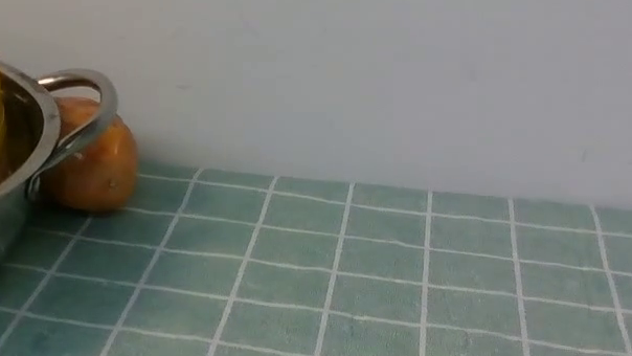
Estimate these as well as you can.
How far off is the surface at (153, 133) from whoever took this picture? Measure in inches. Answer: approximately 23.8 inches
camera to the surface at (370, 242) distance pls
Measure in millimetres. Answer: approximately 546 millimetres
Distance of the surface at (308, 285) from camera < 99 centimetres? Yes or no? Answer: yes
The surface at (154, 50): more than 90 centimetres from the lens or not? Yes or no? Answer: no
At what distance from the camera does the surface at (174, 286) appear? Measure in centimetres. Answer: approximately 48.9 centimetres
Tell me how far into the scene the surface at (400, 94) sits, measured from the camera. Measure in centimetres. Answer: approximately 58.3 centimetres
